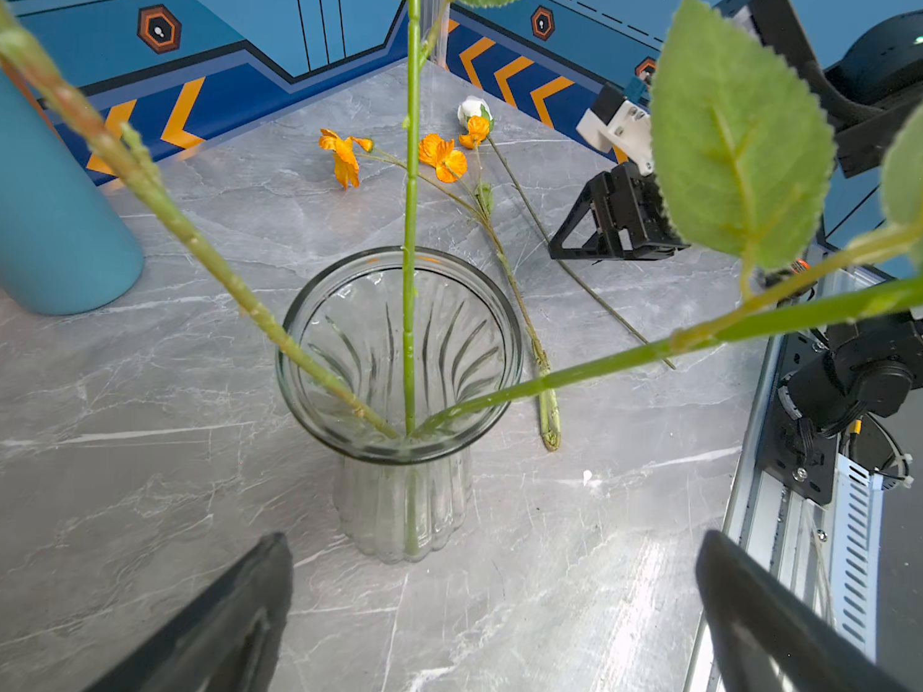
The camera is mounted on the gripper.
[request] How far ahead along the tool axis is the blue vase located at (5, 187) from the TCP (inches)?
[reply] 9.4 inches.
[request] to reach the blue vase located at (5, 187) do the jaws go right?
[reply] No.
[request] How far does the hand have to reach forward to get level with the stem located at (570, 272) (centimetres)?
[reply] 42.7 centimetres.
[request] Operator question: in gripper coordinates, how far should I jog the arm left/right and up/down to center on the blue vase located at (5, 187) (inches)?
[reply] Left by 13.3 inches, up by 1.3 inches.
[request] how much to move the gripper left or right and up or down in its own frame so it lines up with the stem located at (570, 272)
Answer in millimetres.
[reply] Right by 100 millimetres, down by 99 millimetres.
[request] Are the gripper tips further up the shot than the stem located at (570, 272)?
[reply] No.
